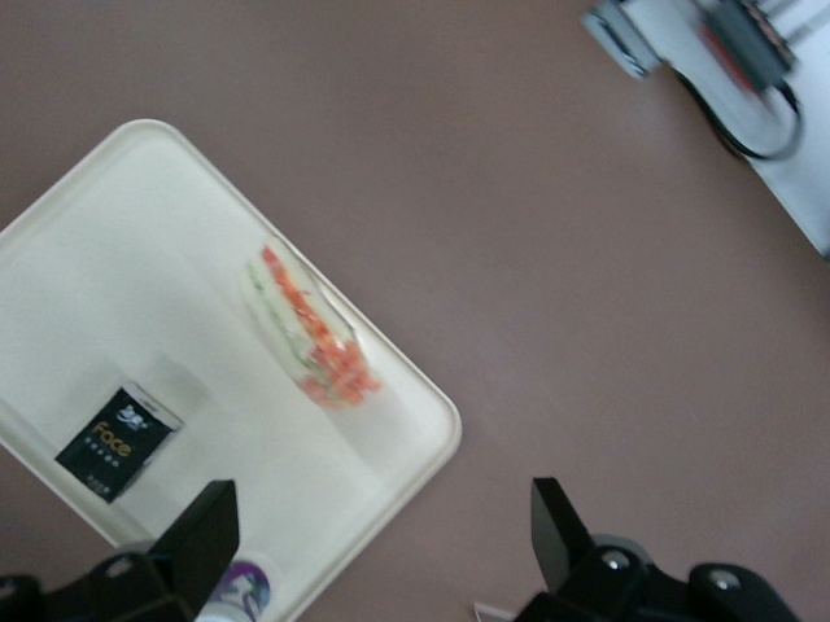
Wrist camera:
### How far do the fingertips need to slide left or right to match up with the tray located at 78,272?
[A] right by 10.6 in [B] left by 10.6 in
[B] left by 10.6 in

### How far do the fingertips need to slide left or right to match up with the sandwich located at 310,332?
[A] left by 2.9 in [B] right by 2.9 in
[A] left by 2.9 in

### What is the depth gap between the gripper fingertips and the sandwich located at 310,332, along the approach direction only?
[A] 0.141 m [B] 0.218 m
[B] 0.218 m

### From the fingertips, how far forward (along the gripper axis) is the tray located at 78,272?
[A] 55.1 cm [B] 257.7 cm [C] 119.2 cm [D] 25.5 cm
[D] 25.5 cm

